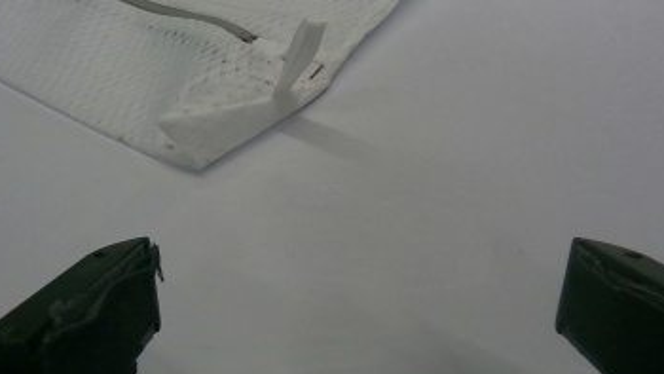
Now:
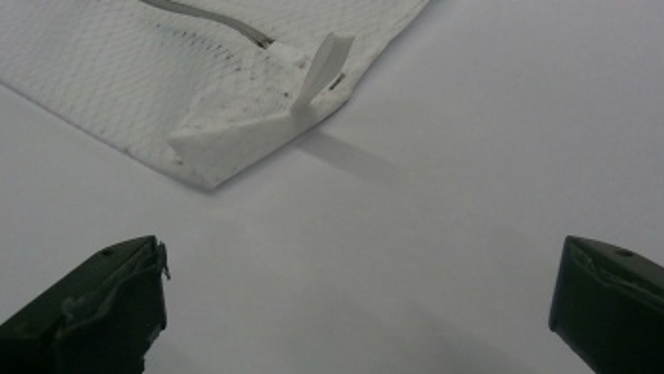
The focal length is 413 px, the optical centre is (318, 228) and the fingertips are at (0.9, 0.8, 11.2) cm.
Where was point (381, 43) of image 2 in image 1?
[358, 36]
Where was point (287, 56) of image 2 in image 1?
[270, 50]
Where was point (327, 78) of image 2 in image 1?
[303, 63]
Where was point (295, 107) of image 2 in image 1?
[276, 92]
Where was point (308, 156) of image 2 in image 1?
[292, 140]
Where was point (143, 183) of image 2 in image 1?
[136, 168]
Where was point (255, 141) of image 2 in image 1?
[240, 124]
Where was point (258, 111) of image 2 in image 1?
[242, 96]
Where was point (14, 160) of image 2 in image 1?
[15, 151]
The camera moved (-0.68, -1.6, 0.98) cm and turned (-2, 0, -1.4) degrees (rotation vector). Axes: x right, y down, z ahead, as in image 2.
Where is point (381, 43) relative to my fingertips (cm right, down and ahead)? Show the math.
Match in image 1: (358, 36)
Lens distortion: small
Corrected for the turn = (358, 36) rotated by (2, 0, 1.4) degrees = (364, 19)
Shift in y = 19 - 43 = -24 px
Pixels from centre = 19 - 228 = -209 px
Depth = (focal length × move down - pixels from centre × move ahead) / shift = (413 × (-1.6) - (-209) × 0.98) / (-24) = (-660.8 - (-204.82)) / (-24) = -455.98 / (-24) = 19.0 cm
Right of the camera = (x - centre x) × depth / focal length = (381 - 318) × 19.0 / 413 = 2.9 cm
Down from the camera = (y - centre y) × depth / focal length = (43 - 228) × 19.0 / 413 = -8.5 cm
Offset = (right, down, depth) - fingertips = (2.9, -8.5, 19.0) - (0.9, 0.8, 11.2) = (2.0, -9.3, 7.8) cm
Between the fingers? no
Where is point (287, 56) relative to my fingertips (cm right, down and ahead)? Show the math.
Match in image 1: (270, 50)
Lens distortion: small
Corrected for the turn = (270, 50) rotated by (2, 0, 1.4) degrees = (274, 31)
Shift in y = 31 - 56 = -25 px
Pixels from centre = 31 - 228 = -197 px
Depth = (focal length × move down - pixels from centre × move ahead) / shift = (413 × (-1.6) - (-197) × 0.98) / (-25) = (-660.8 - (-193.06)) / (-25) = -467.74 / (-25) = 18.7 cm
Right of the camera = (x - centre x) × depth / focal length = (287 - 318) × 18.7 / 413 = -1.4 cm
Down from the camera = (y - centre y) × depth / focal length = (56 - 228) × 18.7 / 413 = -7.8 cm
Offset = (right, down, depth) - fingertips = (-1.4, -7.8, 18.7) - (0.9, 0.8, 11.2) = (-2.3, -8.6, 7.5) cm
Between the fingers? no
